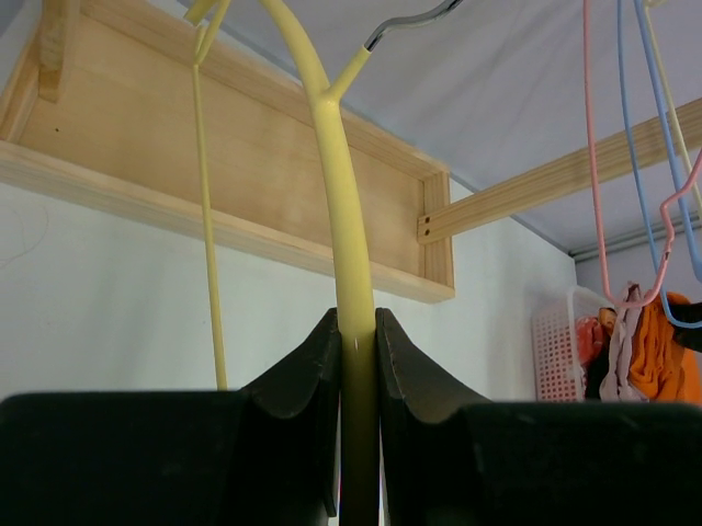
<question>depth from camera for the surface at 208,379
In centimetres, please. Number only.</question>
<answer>44.7</answer>
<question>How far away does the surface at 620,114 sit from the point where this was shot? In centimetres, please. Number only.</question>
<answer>68.8</answer>
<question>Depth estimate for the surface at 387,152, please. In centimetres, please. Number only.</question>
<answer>69.2</answer>
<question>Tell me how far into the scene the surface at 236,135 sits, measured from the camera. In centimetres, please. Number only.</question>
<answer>54.9</answer>
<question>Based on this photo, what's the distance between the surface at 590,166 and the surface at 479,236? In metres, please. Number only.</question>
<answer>0.350</answer>
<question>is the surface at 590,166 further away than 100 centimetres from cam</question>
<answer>no</answer>
